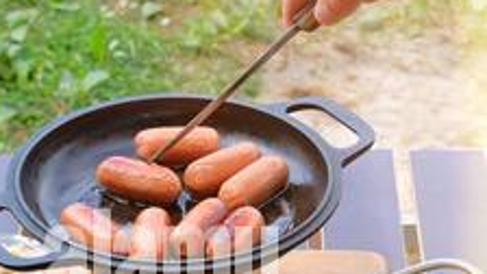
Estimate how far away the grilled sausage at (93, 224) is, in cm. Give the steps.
Edge pixels: (60, 215), (117, 235)
True size: about 8.4 cm
Size in the image = sqrt((117 - 60)^2 + (235 - 215)^2) = 60 px
Focal length: about 1580 px
Distance from the camera = focal length * true size / size in the image = 1580 * 8.4 / 60 = 221.2 cm
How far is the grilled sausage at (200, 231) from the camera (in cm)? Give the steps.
Edge pixels: (214, 197), (179, 257)
True size: about 9.9 cm
Size in the image = sqrt((214 - 179)^2 + (257 - 197)^2) = 69 px
Distance from the camera = focal length * true size / size in the image = 1580 * 9.9 / 69 = 226.7 cm
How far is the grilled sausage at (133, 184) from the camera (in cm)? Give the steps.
Edge pixels: (97, 170), (181, 192)
True size: about 12.9 cm
Size in the image = sqrt((181 - 97)^2 + (192 - 170)^2) = 87 px
Distance from the camera = focal length * true size / size in the image = 1580 * 12.9 / 87 = 234.3 cm
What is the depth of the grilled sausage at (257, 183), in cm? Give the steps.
Edge pixels: (224, 205), (286, 162)
True size: about 11.2 cm
Size in the image = sqrt((286 - 224)^2 + (205 - 162)^2) = 75 px
Distance from the camera = focal length * true size / size in the image = 1580 * 11.2 / 75 = 235.9 cm
